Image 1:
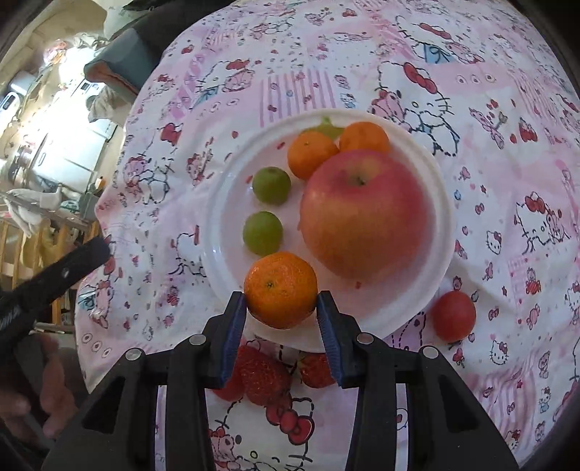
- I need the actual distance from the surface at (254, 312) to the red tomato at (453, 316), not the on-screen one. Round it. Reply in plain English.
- Measured in 3D, the distance from the surface at (254, 312) to the red tomato at (453, 316) is 12 centimeters.
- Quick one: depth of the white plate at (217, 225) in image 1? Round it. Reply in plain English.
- The photo places the white plate at (217, 225) in image 1 at a depth of 19 centimeters.
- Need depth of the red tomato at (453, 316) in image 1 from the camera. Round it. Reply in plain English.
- By my estimate, the red tomato at (453, 316) in image 1 is 10 centimeters from the camera.
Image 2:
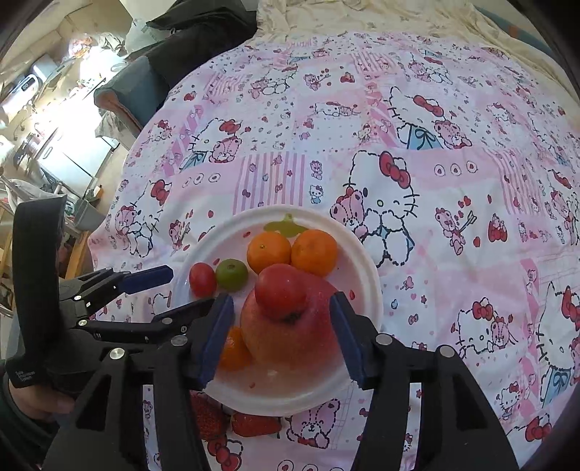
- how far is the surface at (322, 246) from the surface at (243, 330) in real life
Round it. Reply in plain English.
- Straight-line distance, the surface at (243, 330) to the surface at (322, 246): 9 centimeters.
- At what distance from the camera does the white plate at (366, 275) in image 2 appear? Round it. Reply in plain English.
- From where the picture was taken, the white plate at (366, 275) in image 2 is about 18 centimeters away.
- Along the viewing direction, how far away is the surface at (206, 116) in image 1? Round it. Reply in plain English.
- The distance from the camera to the surface at (206, 116) in image 1 is 23 centimeters.
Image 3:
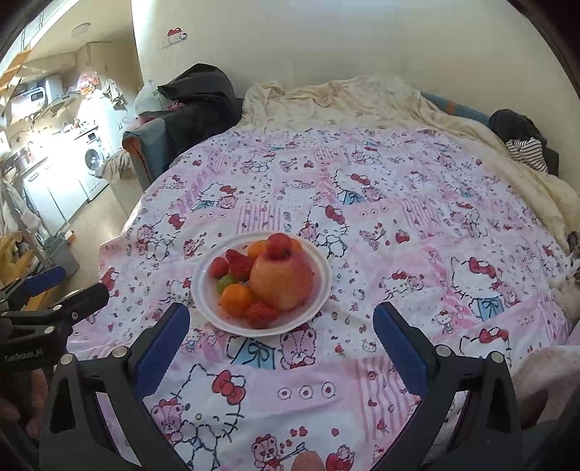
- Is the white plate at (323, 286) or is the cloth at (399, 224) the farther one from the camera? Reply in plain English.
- Measured from the camera, the farther of the white plate at (323, 286) and the cloth at (399, 224) is the cloth.
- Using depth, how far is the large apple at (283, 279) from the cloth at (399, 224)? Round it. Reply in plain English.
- Measured in 3D, the distance from the large apple at (283, 279) to the cloth at (399, 224) is 25 centimeters.
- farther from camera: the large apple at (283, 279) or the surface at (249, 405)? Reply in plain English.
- When the large apple at (283, 279) and the surface at (249, 405) are compared by camera distance, the farther is the large apple at (283, 279).
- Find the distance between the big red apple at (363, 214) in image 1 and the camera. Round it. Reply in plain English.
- The big red apple at (363, 214) in image 1 appears at a camera distance of 10 centimeters.
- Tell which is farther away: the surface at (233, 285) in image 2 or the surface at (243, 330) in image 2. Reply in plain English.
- Between the surface at (233, 285) in image 2 and the surface at (243, 330) in image 2, the greater distance from the camera belongs to the surface at (233, 285) in image 2.
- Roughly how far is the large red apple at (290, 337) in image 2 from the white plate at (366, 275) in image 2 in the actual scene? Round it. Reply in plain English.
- Taking depth into account, the large red apple at (290, 337) in image 2 and the white plate at (366, 275) in image 2 are 9 centimeters apart.
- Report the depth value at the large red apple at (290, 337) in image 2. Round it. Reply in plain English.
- The distance from the camera to the large red apple at (290, 337) in image 2 comes out to 13 centimeters.
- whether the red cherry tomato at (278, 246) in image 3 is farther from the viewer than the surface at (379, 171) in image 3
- No
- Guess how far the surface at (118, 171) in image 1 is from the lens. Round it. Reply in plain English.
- The z-distance from the camera to the surface at (118, 171) in image 1 is 25 centimeters.
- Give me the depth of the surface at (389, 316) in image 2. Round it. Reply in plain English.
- In camera coordinates, the surface at (389, 316) in image 2 has a depth of 17 centimeters.
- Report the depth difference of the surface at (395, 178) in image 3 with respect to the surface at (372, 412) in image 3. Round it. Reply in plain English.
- Measured from the camera, the surface at (395, 178) in image 3 sits behind the surface at (372, 412) in image 3 by 34 centimeters.
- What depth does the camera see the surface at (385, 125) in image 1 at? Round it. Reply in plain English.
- The surface at (385, 125) in image 1 appears at a camera distance of 16 centimeters.
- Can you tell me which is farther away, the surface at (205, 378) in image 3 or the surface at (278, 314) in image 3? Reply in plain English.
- Seen from the camera, of the surface at (205, 378) in image 3 and the surface at (278, 314) in image 3 the further one is the surface at (278, 314) in image 3.
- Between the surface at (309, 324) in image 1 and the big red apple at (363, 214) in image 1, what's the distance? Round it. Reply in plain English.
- The real-world distance between the surface at (309, 324) in image 1 and the big red apple at (363, 214) in image 1 is approximately 8 centimeters.
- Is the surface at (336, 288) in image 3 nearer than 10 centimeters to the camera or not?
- No
